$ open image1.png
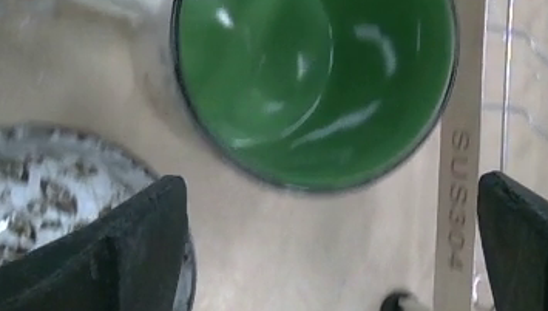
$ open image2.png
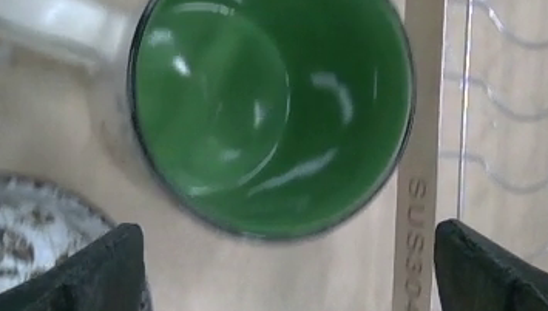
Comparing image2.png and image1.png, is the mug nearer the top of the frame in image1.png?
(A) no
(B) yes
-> (B)
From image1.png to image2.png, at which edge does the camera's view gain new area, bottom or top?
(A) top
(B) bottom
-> (A)
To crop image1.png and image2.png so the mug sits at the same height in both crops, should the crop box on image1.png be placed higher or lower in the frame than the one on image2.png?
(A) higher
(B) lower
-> (A)
